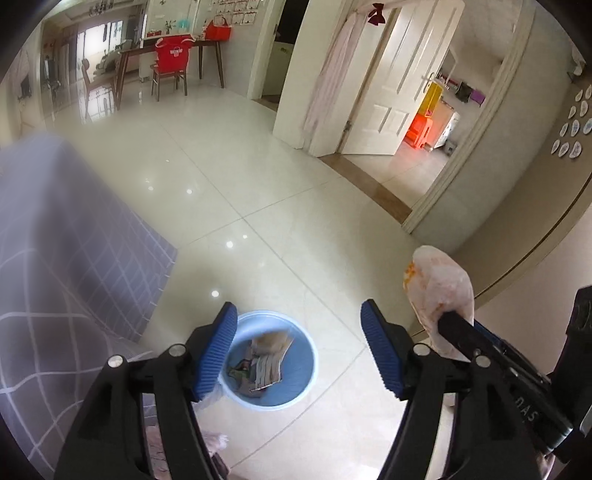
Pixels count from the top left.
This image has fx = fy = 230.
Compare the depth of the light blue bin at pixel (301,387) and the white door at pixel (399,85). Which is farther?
The farther one is the white door.
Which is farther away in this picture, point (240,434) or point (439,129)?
That would be point (439,129).
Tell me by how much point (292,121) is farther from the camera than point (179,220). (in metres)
Point (292,121) is 0.545 metres farther back.
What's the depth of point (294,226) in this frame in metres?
1.082 metres or so.
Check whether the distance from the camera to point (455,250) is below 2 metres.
Yes
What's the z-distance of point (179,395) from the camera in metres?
Close to 0.052 metres.
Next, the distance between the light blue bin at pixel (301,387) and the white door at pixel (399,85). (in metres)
The distance is about 1.983 metres.
